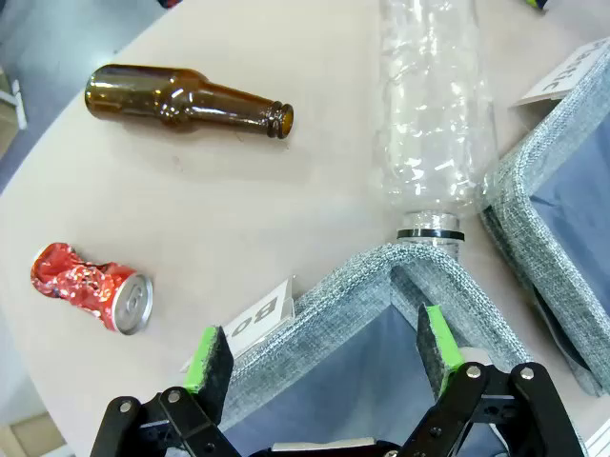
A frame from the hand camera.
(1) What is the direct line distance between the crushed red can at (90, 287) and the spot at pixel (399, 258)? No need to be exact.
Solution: 23 centimetres.
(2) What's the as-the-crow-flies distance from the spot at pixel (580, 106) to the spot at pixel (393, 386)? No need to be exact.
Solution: 23 centimetres.
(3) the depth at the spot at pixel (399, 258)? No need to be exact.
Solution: 17 centimetres.
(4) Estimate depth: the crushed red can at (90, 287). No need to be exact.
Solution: 23 centimetres.
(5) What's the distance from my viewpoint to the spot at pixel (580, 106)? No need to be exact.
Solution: 16 centimetres.
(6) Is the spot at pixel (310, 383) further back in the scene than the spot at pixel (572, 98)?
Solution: Yep.
